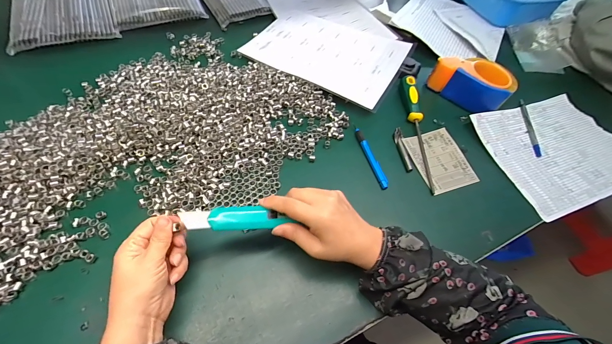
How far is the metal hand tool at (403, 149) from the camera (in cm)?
45.8
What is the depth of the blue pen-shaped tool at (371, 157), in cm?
44.2
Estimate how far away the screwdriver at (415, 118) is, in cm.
47.4
